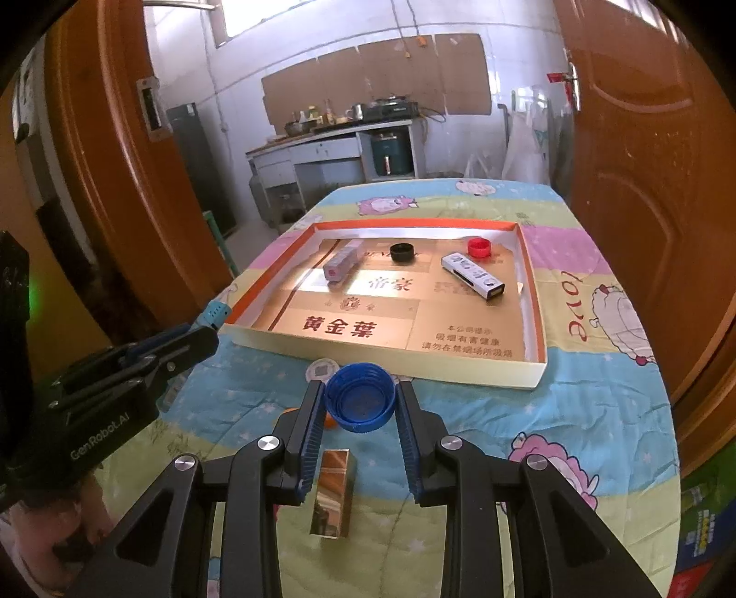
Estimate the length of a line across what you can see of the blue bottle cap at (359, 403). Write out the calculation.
True size ≈ 3.1 cm
Edges: (359, 362), (359, 433)
Size in the image = 433 - 362 = 71 px
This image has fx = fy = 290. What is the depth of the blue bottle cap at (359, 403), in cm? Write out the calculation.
Distance from the camera = focal length * true size / size in the image = 290 * 3.1 / 71 = 12.7 cm
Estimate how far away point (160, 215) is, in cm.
27.6
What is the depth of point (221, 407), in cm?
22.9
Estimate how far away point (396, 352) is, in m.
0.203
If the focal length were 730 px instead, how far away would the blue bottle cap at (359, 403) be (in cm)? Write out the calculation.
Distance from the camera = focal length * true size / size in the image = 730 * 3.1 / 71 = 31.9 cm
